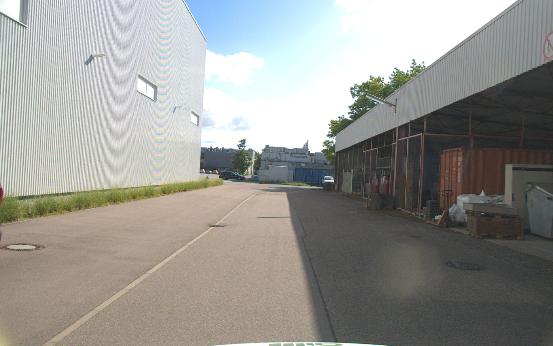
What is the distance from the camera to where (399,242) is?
11.0 meters

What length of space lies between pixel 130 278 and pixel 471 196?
39.3ft

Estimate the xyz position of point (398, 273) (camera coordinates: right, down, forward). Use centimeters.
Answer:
(190, 158, 749)

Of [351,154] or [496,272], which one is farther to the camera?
[351,154]

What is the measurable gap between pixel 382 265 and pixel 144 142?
940 inches

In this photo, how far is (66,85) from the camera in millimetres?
18493

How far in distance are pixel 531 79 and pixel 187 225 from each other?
1380 centimetres

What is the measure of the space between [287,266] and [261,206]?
14902 millimetres

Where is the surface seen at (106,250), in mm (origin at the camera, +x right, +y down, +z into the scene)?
(-3261, 1436, 8705)

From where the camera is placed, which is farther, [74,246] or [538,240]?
[538,240]

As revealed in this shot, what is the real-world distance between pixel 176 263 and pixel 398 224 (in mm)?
9104

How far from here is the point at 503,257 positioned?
30.8ft

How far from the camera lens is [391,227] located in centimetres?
1457

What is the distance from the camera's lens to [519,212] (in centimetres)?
1231

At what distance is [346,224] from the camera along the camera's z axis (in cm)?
1505

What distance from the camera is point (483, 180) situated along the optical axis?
643 inches

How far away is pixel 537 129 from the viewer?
28547 millimetres

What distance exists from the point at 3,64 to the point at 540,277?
15.2 meters

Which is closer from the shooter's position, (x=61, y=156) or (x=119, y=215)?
(x=119, y=215)

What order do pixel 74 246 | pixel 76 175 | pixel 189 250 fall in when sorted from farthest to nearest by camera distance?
pixel 76 175, pixel 189 250, pixel 74 246

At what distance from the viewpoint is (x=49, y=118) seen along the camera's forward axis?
1736 centimetres

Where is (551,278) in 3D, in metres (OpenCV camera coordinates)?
(4.35, 1.65, 7.47)

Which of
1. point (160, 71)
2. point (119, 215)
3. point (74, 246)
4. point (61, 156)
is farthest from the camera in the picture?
point (160, 71)
